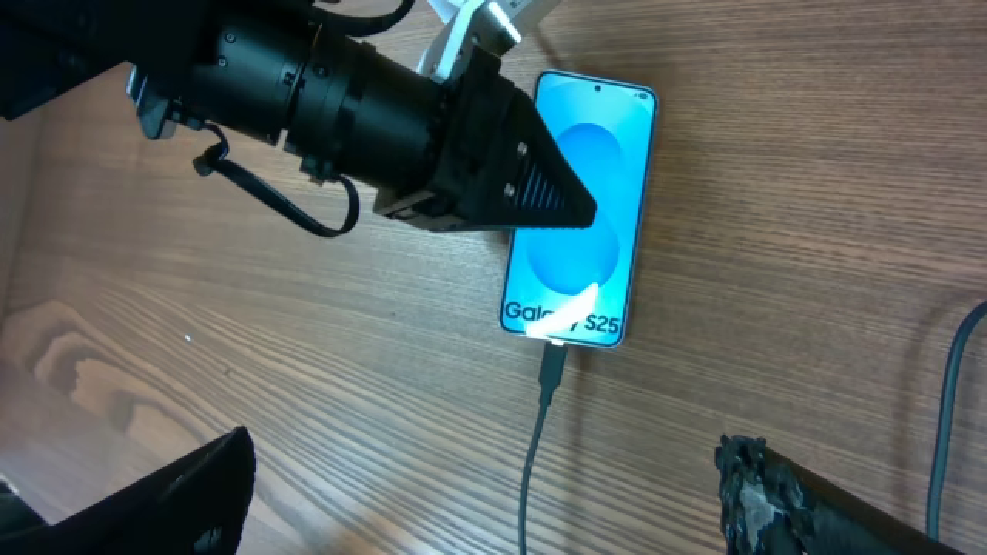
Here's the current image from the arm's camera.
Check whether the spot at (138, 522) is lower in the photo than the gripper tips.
Yes.
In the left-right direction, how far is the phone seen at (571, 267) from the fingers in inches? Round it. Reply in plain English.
2 in to the right, roughly.
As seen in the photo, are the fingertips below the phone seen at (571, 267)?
Yes.
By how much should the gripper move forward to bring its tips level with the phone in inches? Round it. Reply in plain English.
Close to 8 in.
